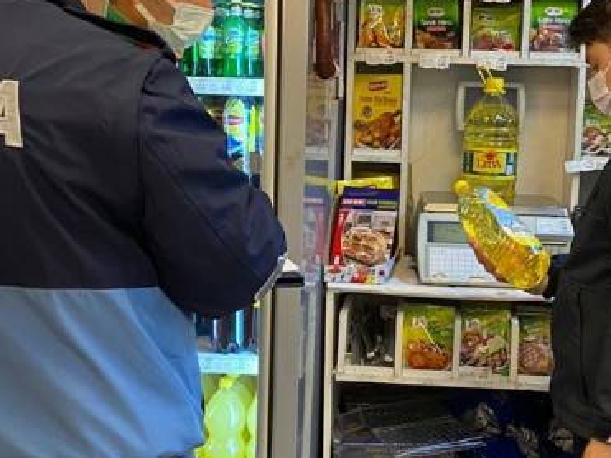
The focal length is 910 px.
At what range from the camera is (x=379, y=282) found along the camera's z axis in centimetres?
317

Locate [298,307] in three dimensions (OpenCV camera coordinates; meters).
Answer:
(-0.02, 0.22, 2.52)

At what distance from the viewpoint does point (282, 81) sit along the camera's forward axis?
7.95ft

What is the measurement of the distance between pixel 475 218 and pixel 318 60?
0.70m

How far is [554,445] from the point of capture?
3440 mm

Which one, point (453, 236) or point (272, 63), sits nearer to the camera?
point (272, 63)

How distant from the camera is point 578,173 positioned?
11.3 feet

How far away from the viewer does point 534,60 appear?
336 centimetres

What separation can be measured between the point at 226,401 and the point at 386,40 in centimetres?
149

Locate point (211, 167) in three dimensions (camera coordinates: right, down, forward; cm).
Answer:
(-14, -9, 139)

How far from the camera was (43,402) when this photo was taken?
4.62ft

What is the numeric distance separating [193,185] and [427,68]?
2.40 m

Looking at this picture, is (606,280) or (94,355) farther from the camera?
(606,280)

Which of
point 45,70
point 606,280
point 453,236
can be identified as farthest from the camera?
point 453,236

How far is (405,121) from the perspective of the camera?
3.49 metres

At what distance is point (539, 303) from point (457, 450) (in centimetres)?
61

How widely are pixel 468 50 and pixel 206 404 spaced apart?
64.1 inches

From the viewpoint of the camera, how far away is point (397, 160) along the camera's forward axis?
350 centimetres

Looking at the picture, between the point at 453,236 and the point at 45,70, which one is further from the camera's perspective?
the point at 453,236

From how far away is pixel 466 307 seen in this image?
327 cm

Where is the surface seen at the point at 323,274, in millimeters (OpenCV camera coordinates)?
(64, 156, 3159)

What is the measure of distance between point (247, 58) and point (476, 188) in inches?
39.4

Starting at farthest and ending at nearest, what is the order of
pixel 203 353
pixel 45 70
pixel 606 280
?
pixel 203 353 > pixel 606 280 > pixel 45 70
